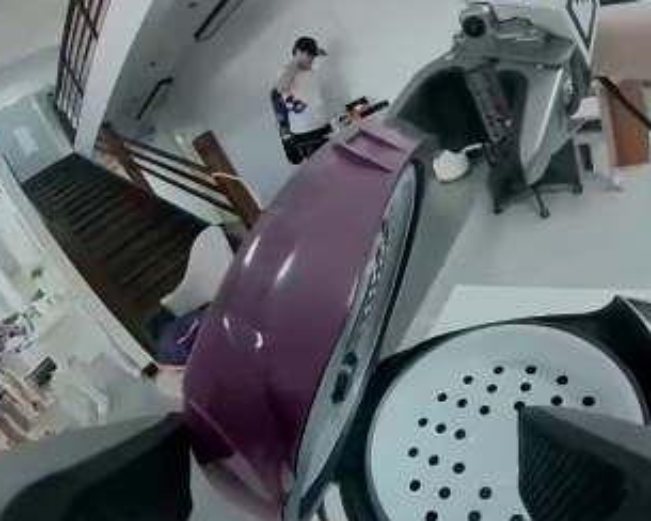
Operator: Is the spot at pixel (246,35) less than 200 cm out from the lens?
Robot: No.
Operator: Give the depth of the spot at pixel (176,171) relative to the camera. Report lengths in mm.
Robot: Approx. 3285 mm.
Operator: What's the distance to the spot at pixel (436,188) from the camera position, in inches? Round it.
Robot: Approx. 101 in.
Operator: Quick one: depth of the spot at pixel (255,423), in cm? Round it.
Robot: Approx. 9 cm.
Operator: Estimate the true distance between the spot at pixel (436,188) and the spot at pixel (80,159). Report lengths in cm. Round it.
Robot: Approx. 538 cm.
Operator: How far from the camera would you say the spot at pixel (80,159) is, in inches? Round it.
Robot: Approx. 175 in.
